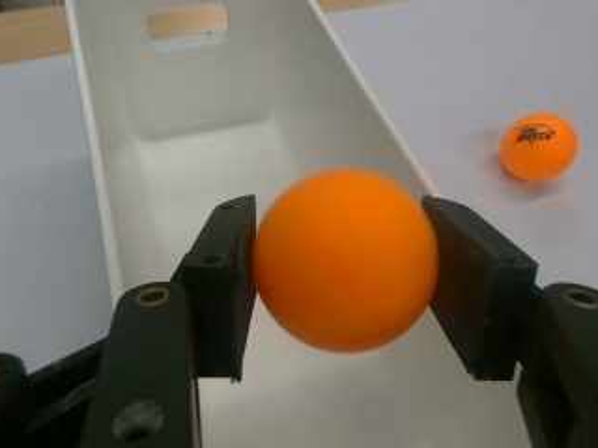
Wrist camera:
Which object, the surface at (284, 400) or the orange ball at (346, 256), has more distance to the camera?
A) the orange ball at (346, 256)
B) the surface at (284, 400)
B
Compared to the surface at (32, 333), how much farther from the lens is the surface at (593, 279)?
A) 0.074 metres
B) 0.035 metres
B
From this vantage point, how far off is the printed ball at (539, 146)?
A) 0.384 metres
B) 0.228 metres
B
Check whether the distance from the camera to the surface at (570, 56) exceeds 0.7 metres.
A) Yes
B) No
B
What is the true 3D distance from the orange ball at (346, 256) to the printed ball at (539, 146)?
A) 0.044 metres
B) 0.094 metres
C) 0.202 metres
C
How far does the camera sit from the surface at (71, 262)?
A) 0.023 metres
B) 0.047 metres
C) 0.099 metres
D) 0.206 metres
D
